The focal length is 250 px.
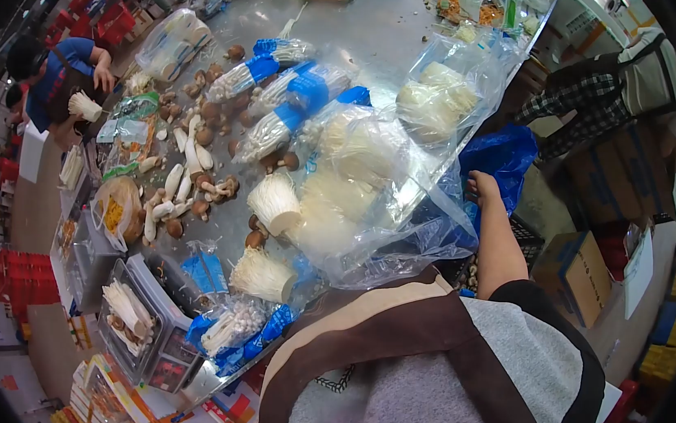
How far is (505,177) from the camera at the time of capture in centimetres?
60.0

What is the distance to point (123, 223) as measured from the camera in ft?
1.70

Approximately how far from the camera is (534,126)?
4.257 ft

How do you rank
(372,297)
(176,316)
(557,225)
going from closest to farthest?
(372,297), (176,316), (557,225)

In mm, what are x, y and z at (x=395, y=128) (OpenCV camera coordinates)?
(92, -132, 379)

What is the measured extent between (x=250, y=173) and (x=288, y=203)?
18.7 cm

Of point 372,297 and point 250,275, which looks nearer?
point 372,297

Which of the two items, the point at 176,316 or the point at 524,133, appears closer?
the point at 176,316

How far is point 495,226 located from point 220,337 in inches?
23.28

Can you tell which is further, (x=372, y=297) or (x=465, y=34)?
(x=465, y=34)

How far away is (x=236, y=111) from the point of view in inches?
22.91

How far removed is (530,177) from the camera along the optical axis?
1.27 meters

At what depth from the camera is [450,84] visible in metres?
0.45

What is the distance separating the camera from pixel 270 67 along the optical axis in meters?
0.53

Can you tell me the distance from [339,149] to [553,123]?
72.11 inches

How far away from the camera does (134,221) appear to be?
56.7 cm

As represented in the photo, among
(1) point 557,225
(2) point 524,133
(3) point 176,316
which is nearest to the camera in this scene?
(3) point 176,316

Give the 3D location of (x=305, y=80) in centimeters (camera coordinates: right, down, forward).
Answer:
(-6.7, -27.2, 47.1)

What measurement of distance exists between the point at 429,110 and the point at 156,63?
878 millimetres

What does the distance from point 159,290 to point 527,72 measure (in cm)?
223.3

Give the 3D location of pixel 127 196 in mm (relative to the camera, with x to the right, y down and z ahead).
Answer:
(-615, -34, 540)

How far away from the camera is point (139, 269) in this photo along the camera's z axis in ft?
1.65

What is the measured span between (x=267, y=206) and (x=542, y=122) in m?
1.86
